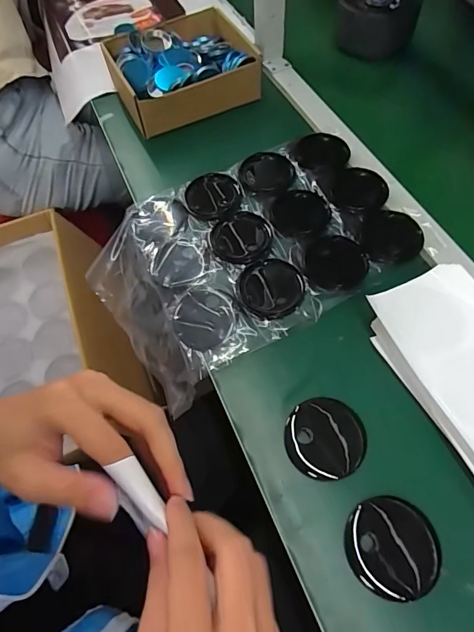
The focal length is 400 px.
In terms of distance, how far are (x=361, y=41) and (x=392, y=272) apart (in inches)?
19.07

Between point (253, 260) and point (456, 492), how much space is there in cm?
31.7

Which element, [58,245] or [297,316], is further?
[58,245]

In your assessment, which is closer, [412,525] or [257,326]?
[412,525]

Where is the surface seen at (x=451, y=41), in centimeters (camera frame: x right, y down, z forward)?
(36.5, -46.7, 68.8)

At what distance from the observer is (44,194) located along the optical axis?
0.96 m

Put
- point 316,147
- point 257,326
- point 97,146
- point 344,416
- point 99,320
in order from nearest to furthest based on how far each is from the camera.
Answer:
point 344,416
point 257,326
point 316,147
point 99,320
point 97,146

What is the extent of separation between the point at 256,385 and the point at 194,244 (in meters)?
0.20

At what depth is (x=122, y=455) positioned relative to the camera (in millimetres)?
238

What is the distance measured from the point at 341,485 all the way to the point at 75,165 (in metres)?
0.85

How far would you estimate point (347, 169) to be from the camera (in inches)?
22.05

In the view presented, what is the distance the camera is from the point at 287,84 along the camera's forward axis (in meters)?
0.69

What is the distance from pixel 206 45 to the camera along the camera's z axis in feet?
2.24

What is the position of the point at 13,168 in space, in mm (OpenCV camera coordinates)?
(-490, -323, 888)

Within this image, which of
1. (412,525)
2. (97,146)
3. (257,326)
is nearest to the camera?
(412,525)

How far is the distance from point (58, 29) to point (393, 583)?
3.415 feet

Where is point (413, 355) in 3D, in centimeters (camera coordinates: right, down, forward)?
(18.0, 4.1, 41.2)

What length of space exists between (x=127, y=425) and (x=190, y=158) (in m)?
0.53

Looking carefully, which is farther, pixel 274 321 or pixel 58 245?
pixel 58 245

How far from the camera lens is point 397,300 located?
43.6 centimetres

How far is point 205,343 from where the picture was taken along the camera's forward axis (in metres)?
0.45

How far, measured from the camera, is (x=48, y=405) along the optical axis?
241 millimetres

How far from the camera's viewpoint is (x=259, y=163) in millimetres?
570
